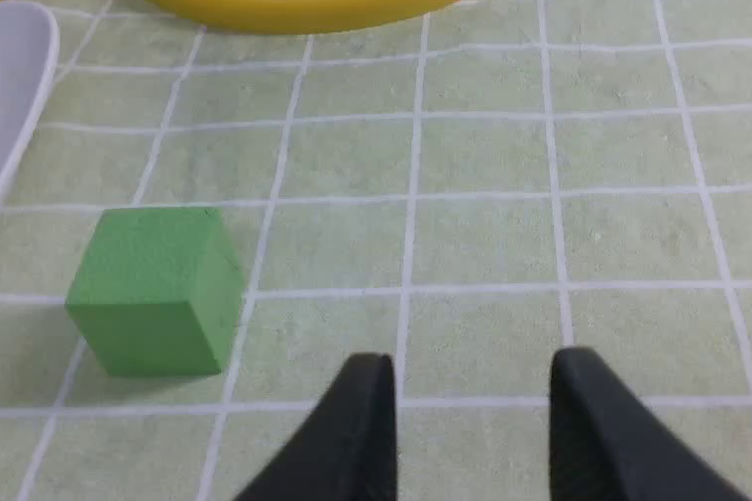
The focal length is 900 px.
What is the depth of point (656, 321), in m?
0.264
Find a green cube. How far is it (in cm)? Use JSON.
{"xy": [157, 294], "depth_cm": 24.0}
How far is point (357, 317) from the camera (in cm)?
27.3
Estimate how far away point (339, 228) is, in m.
0.301
